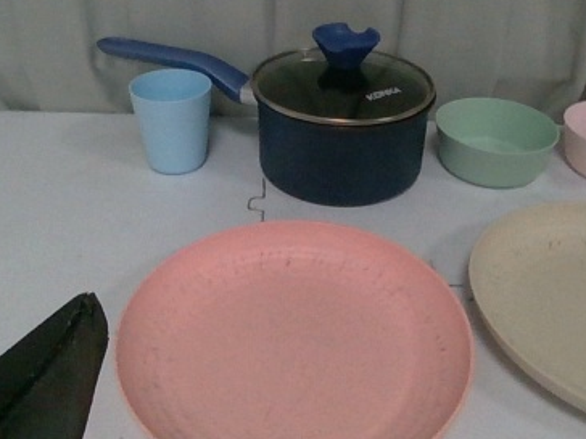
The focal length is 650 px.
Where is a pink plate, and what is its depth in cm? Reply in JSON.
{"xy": [297, 352], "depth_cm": 42.8}
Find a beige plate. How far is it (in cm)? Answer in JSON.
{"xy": [561, 272], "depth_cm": 49.9}
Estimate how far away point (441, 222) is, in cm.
56.6
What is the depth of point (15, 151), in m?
0.655
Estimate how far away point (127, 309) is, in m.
0.419
